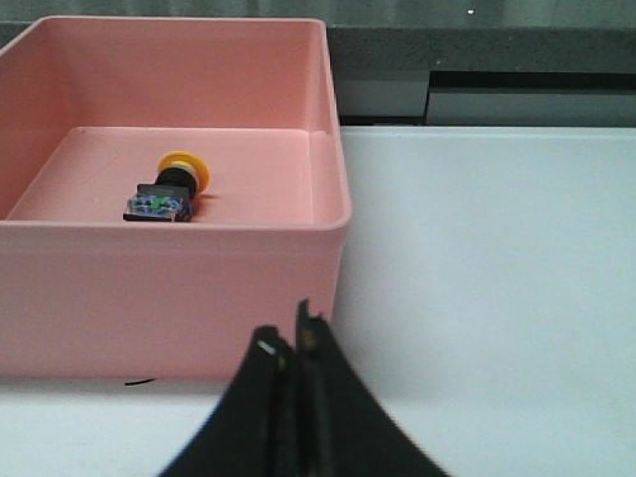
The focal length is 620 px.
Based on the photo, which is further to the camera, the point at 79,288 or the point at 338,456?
the point at 79,288

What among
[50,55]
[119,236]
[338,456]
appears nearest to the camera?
[338,456]

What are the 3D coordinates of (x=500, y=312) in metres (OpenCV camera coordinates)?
(0.107, 0.043, 0.380)

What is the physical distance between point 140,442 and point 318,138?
242 mm

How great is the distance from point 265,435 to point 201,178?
1.272 feet

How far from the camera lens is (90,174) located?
487 mm

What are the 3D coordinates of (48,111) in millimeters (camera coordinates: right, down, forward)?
(-223, -105, 503)

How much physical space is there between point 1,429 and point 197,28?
1.134 feet

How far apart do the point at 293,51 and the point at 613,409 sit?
0.35m

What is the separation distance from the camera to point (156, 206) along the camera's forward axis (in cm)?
40.3

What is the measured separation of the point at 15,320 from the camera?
0.29 meters

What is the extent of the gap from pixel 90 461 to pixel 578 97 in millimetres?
509

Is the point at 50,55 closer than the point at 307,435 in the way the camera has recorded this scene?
No

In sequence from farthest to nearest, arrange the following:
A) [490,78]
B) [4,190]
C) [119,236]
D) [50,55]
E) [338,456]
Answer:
[490,78] → [50,55] → [4,190] → [119,236] → [338,456]

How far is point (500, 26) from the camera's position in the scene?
541 mm

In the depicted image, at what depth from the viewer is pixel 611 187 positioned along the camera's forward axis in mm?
503

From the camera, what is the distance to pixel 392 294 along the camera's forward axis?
0.39m

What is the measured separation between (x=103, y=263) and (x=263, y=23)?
0.31 metres

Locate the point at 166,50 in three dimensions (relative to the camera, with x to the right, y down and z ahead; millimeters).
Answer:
(-129, -160, 519)

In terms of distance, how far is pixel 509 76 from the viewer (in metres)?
0.58

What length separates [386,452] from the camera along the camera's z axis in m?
0.07

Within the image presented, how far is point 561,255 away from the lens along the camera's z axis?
42.8 centimetres

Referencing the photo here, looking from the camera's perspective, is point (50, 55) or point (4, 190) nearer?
point (4, 190)
